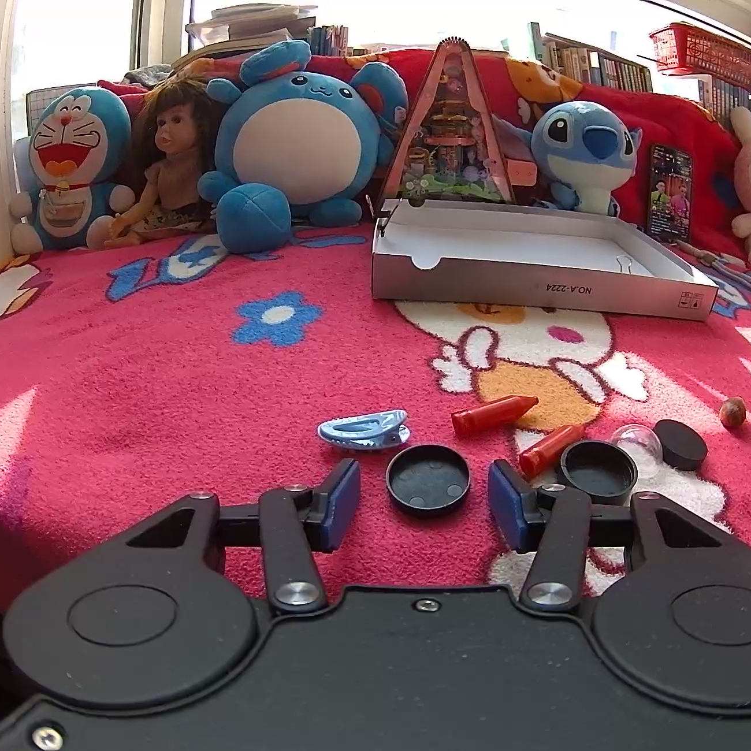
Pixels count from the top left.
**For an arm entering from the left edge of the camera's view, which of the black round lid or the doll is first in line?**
the doll

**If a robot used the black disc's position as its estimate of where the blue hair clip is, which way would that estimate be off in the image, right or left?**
right

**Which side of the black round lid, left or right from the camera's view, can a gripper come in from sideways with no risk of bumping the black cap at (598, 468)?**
left

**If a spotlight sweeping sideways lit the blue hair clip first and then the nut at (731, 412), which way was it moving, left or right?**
right

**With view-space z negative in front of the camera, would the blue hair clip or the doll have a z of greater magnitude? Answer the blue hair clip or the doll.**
the doll

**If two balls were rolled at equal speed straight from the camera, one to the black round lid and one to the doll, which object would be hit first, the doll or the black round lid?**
the black round lid

